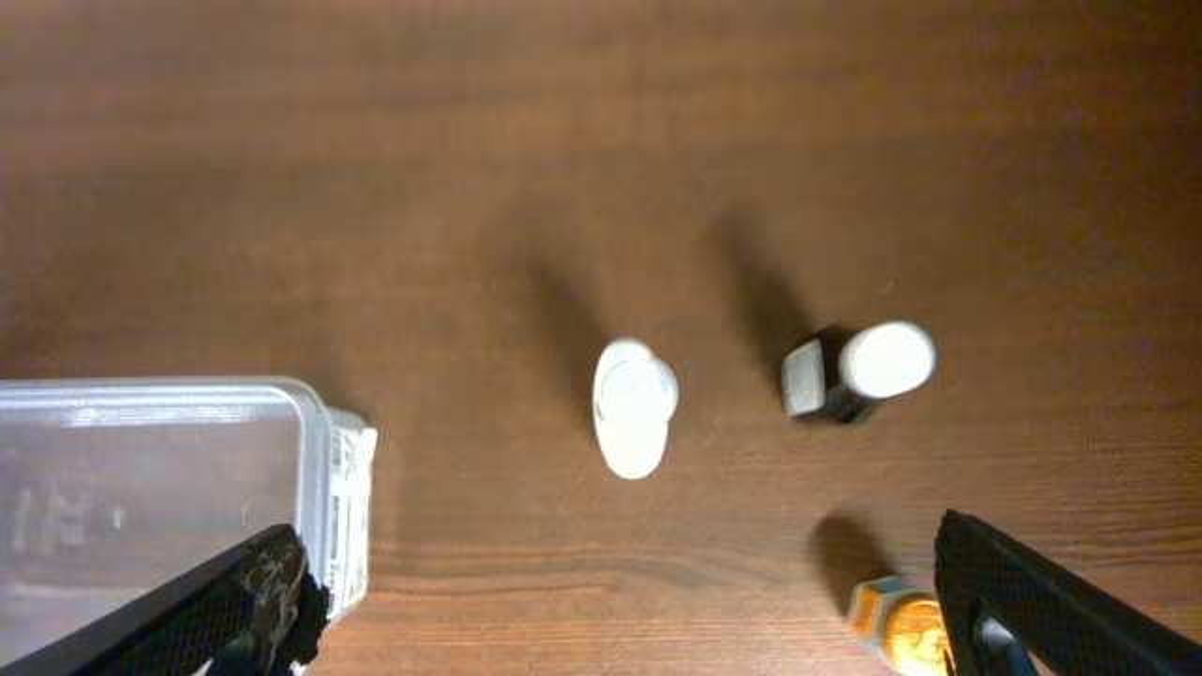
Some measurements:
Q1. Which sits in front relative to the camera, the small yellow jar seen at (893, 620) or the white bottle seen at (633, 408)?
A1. white bottle

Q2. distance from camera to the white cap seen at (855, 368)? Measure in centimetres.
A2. 26

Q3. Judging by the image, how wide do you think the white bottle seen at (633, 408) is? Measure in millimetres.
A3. 33

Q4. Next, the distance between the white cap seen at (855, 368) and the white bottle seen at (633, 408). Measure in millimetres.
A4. 103

